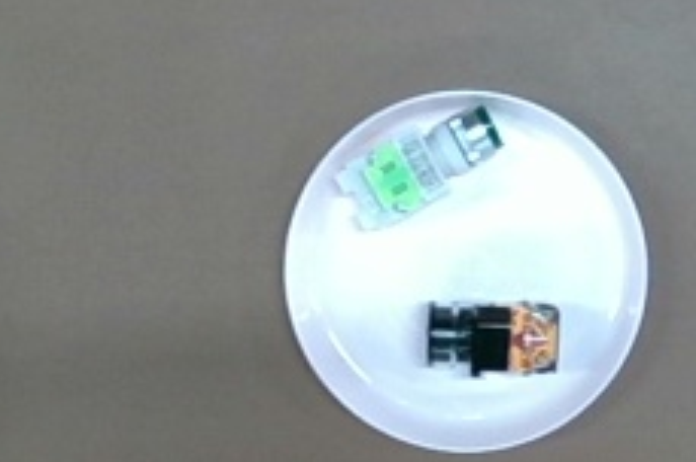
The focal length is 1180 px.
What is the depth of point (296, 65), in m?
0.601
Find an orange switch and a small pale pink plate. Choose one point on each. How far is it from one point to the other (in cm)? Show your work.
Orange switch: at (499, 338), depth ≈ 59.5 cm
Small pale pink plate: at (351, 360), depth ≈ 61.8 cm
Difference across the image ≈ 7.9 cm
Depth difference = 61.8 - 59.5 = 2.3 cm
Straight-line distance = √(difference across the image² + depth difference²) = √(7.9² + 2.3²) = 8.2 cm
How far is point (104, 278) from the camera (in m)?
0.620
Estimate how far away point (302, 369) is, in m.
0.626
